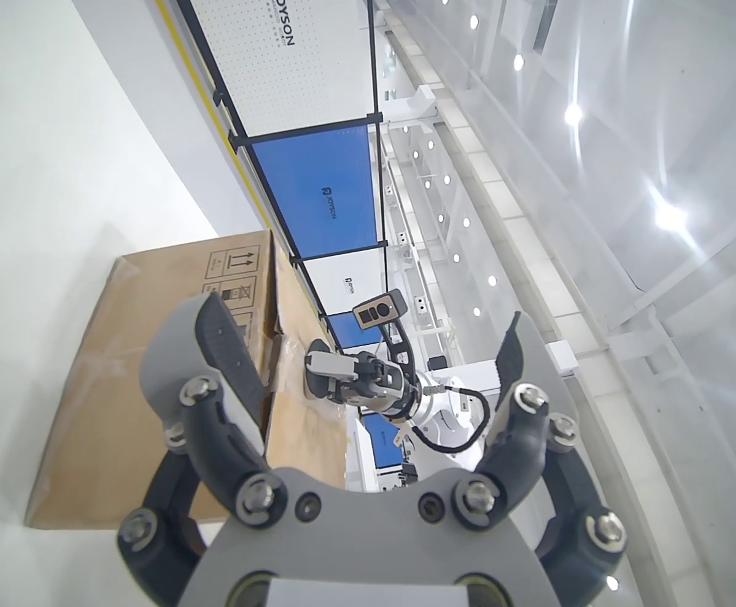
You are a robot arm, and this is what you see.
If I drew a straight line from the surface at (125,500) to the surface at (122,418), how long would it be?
2.1 in
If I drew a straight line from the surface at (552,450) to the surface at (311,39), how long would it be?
94.2 in
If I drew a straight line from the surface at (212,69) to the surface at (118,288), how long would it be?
89.0 in
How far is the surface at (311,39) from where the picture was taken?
68.2 in
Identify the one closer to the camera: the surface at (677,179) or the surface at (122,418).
the surface at (122,418)
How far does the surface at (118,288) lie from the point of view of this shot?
10.6 in
